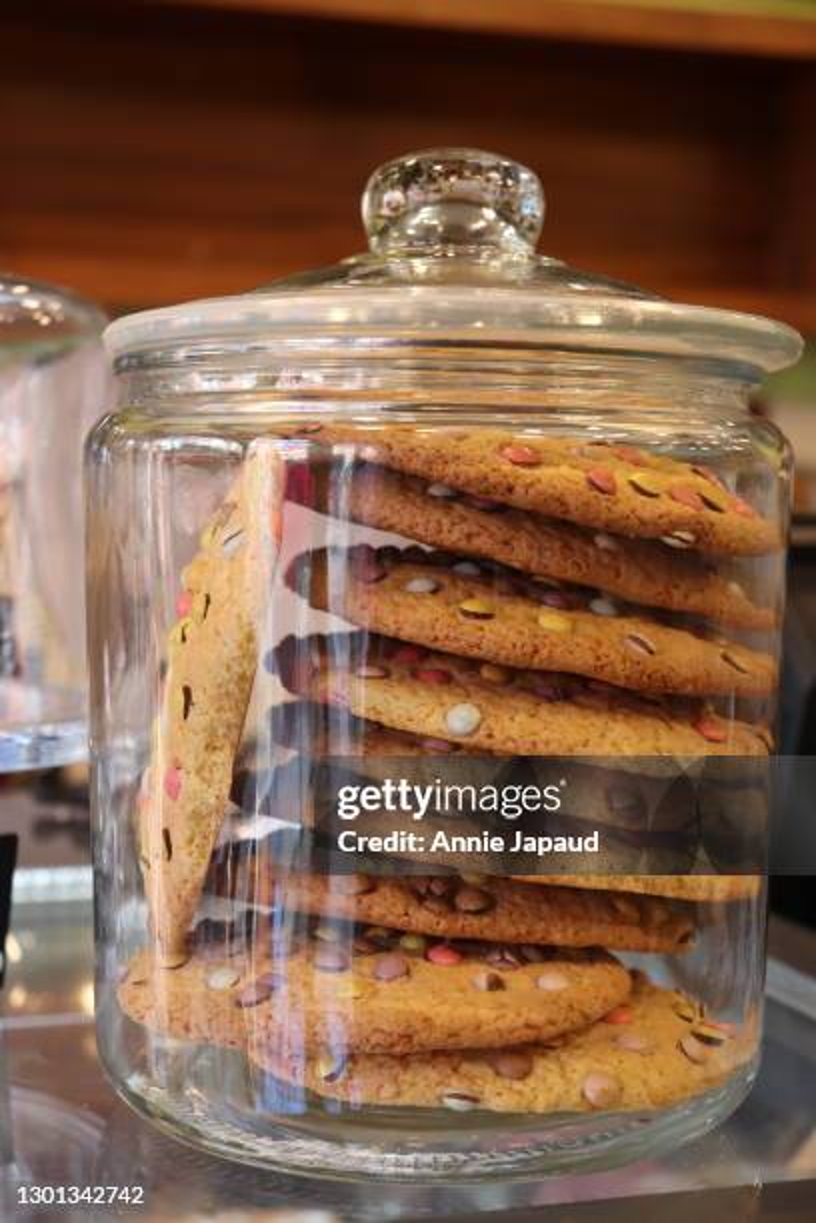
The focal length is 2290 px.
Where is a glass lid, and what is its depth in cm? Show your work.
Position in the image: (449, 286)
Opposite edges: (119, 322), (797, 334)
Size in pixels = √((797 - 119)² + (334 - 322)²) = 678 px
Real size ≈ 17.0 cm
Distance = focal length × real size / size in pixels = 2290 × 17.0 / 678 = 57.4 cm
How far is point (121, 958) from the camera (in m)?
0.62
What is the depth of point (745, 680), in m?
0.60
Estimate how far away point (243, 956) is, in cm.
57.5
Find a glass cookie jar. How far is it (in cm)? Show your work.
Position in the image: (433, 702)
Opposite edges: (425, 1174), (449, 150)
Size in pixels = √((449 - 425)² + (1174 - 150)²) = 1024 px
Real size ≈ 25.6 cm
Distance = focal length × real size / size in pixels = 2290 × 25.6 / 1024 = 57.2 cm
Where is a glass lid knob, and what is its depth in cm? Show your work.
Position in the image: (453, 202)
Opposite edges: (363, 202), (543, 202)
Size in pixels = 543 - 363 = 180 px
Real size ≈ 4.9 cm
Distance = focal length × real size / size in pixels = 2290 × 4.9 / 180 = 62.3 cm
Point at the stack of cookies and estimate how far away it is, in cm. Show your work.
Position in the image: (457, 672)
Opposite edges: (373, 1104), (535, 438)
Size in pixels = √((535 - 373)² + (1104 - 438)²) = 685 px
Real size ≈ 17.0 cm
Distance = focal length × real size / size in pixels = 2290 × 17.0 / 685 = 56.8 cm
